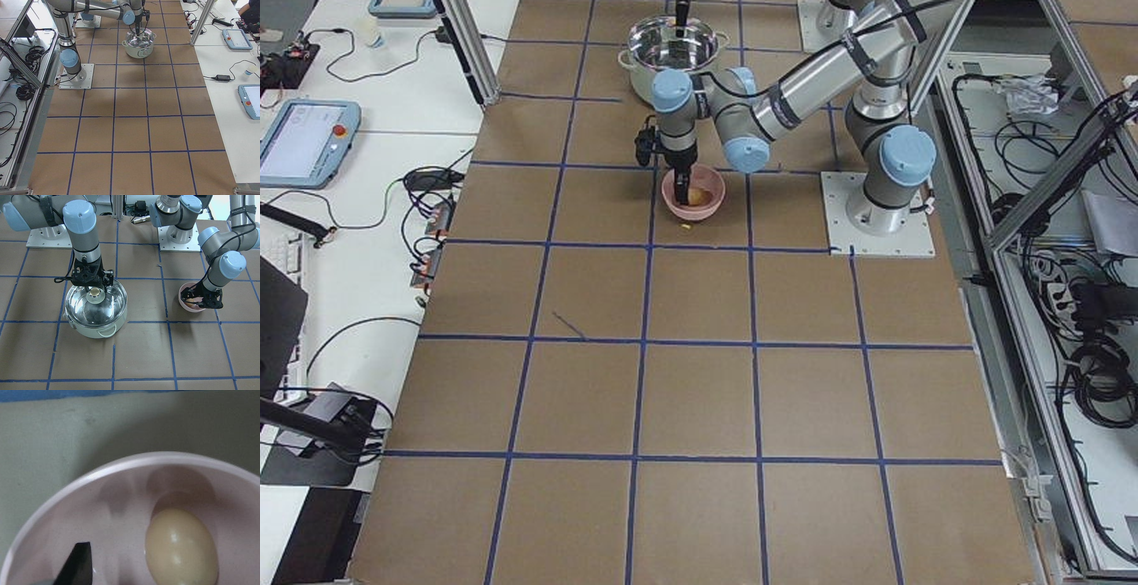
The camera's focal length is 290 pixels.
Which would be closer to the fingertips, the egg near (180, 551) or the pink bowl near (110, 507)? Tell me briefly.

That would be the egg.

